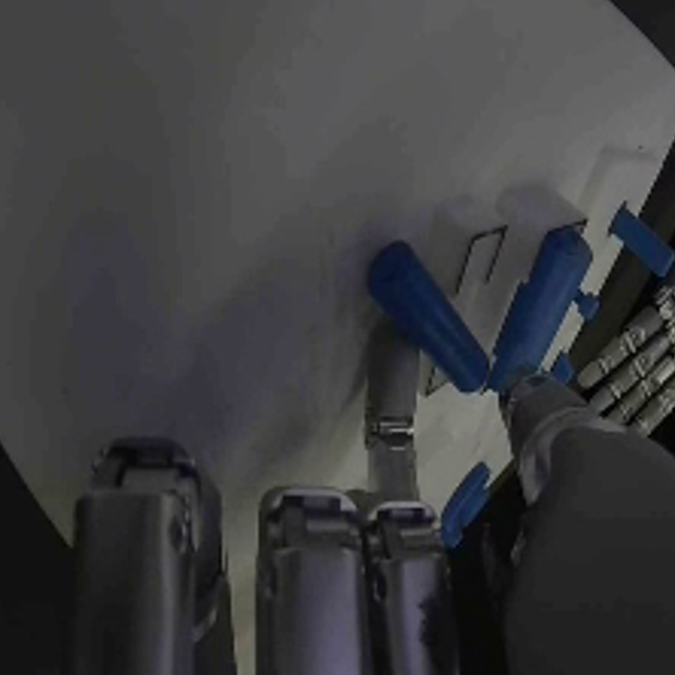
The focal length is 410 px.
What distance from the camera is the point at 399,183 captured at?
114mm

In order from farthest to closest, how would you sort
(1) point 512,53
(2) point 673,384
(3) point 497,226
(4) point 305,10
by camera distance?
(2) point 673,384 > (3) point 497,226 > (1) point 512,53 > (4) point 305,10

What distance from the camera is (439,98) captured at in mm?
105

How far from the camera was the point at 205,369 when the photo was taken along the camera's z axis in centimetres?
10.7

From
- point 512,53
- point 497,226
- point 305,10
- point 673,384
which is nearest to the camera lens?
point 305,10

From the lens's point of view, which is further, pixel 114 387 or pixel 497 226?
pixel 497 226

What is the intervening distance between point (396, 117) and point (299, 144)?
0.089 ft

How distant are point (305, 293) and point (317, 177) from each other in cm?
2.7

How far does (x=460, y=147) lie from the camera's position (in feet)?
0.393

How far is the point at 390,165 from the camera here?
0.109 meters

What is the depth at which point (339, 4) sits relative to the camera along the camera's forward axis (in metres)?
0.078

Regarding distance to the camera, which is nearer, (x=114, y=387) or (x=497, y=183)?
(x=114, y=387)

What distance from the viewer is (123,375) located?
9.1 cm

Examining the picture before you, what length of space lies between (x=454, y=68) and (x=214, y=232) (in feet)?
0.227

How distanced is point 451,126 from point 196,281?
0.250ft

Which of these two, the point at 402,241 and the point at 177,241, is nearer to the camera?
the point at 177,241

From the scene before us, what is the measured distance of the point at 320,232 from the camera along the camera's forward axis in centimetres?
10.8

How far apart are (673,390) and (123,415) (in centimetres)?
39.4

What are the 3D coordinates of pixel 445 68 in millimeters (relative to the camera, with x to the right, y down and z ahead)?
(25, -58, 100)

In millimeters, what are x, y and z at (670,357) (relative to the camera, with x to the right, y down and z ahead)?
(298, 1, 288)

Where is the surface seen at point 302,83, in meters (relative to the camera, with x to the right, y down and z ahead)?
(-0.009, -0.042, 0.083)

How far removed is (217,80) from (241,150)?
0.013 meters

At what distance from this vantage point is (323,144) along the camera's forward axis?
9.4cm
